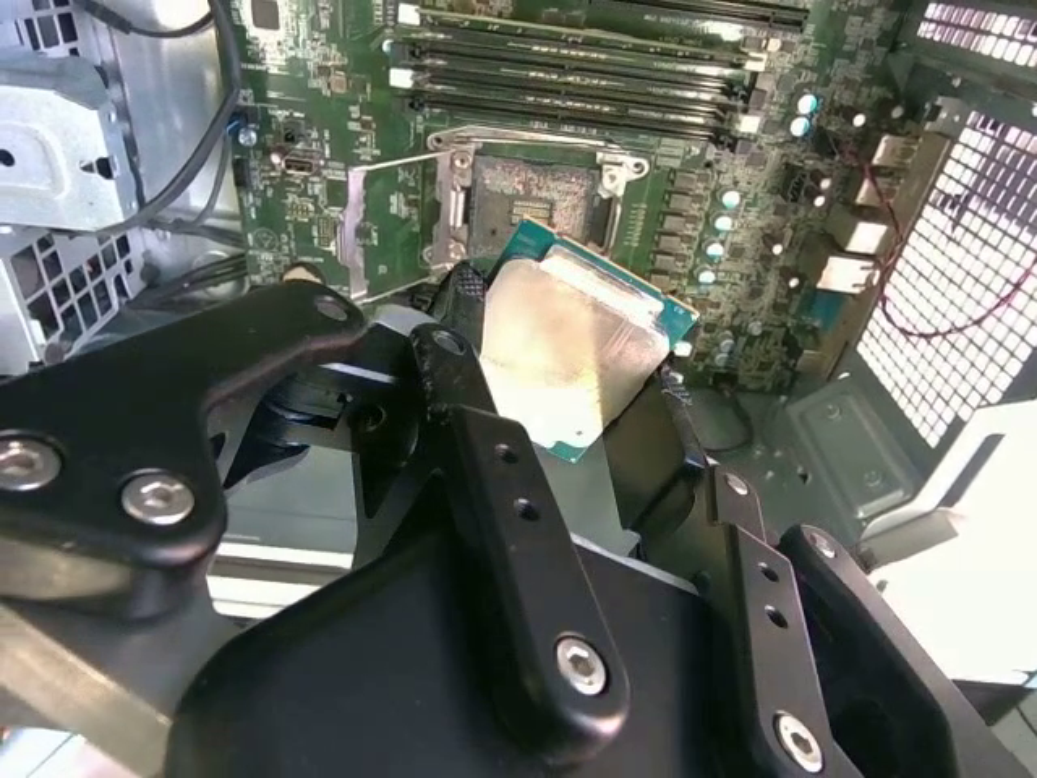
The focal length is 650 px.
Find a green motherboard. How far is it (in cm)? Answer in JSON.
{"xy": [674, 133], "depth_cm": 28.9}
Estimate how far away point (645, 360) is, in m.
0.144
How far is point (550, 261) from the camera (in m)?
0.132
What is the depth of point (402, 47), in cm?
25.7
